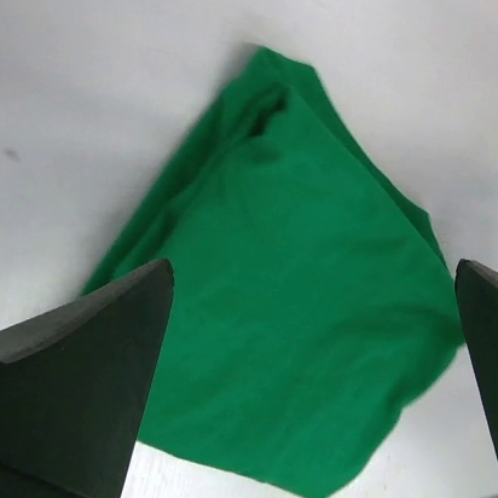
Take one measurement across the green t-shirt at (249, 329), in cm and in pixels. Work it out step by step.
Physical size ≈ 22.3 cm
Edge pixels: (152, 445), (381, 173)
Size in pixels = √((381 − 152)² + (445 − 173)²) = 356 px
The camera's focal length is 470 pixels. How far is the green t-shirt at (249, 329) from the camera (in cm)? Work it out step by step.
Distance from the camera = focal length × physical size ÷ size in pixels = 470 × 22.3 ÷ 356 = 29.4 cm
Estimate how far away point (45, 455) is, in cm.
8.0
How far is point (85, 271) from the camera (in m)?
0.248
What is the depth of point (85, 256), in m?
0.247
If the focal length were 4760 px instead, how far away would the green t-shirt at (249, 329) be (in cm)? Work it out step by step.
Distance from the camera = focal length × physical size ÷ size in pixels = 4760 × 22.3 ÷ 356 = 298.2 cm
